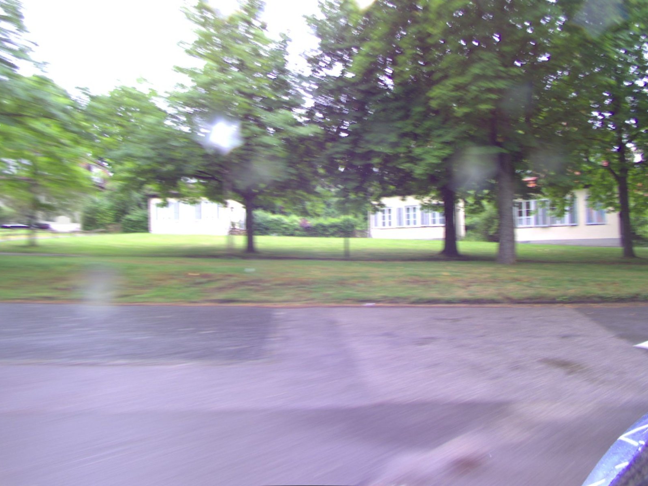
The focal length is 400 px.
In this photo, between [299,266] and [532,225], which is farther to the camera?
[532,225]

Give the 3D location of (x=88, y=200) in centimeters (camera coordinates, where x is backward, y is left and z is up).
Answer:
(-3785, 2266, 392)

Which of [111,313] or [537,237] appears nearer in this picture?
[111,313]

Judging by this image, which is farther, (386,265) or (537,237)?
(537,237)

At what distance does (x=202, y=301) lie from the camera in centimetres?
967

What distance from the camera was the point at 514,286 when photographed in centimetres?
1081

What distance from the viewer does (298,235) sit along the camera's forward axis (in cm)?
3159

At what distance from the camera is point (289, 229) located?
36.8 metres

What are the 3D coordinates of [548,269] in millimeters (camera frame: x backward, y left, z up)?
(-12343, -6729, -751)

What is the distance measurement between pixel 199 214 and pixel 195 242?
16.3 metres

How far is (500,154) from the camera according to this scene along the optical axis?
523 inches

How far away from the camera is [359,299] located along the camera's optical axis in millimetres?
10032

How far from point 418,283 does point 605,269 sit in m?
6.34

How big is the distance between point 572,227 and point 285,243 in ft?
65.9

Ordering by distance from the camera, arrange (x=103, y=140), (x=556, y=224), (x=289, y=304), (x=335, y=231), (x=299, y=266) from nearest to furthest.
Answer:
(x=289, y=304), (x=299, y=266), (x=103, y=140), (x=556, y=224), (x=335, y=231)

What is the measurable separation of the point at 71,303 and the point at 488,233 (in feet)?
99.5

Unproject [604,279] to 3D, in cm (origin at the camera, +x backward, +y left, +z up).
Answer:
(-1132, -769, -96)

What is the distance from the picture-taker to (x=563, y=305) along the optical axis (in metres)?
10.2

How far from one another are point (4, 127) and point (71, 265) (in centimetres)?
937

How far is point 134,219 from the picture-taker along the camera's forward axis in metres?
37.7

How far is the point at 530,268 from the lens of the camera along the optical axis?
484 inches

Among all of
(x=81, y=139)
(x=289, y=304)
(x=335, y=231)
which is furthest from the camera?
(x=335, y=231)

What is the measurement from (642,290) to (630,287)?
0.25 m
